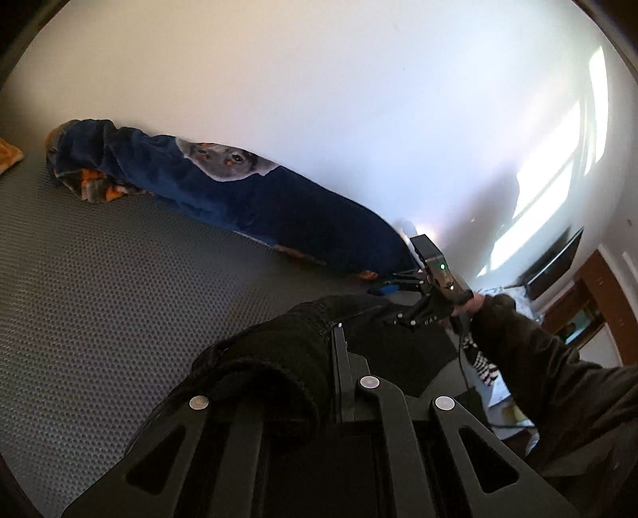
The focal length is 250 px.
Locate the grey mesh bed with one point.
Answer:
(100,299)

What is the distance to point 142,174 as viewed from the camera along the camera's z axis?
8.16 inches

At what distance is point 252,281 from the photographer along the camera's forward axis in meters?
0.309

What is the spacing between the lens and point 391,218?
50.8 centimetres

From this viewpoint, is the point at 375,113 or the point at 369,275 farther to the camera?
the point at 369,275

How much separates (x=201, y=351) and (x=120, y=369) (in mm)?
85

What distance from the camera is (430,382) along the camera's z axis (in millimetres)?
439

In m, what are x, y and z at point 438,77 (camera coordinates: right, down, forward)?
(0.201, -0.324, 0.281)

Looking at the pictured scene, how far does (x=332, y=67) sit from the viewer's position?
0.835 feet

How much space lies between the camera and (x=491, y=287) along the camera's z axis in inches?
43.38

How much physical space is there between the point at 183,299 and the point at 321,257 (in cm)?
22.8

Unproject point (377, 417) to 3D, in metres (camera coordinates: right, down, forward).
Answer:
(0.018, 0.045, 0.064)

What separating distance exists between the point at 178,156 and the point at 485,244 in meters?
0.912

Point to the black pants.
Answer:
(279, 359)

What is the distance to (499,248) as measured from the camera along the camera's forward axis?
800mm

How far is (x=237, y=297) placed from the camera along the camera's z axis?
27.8 cm

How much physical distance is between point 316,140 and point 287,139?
4.5cm

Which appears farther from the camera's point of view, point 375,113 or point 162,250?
point 375,113

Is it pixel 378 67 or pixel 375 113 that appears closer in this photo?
pixel 378 67
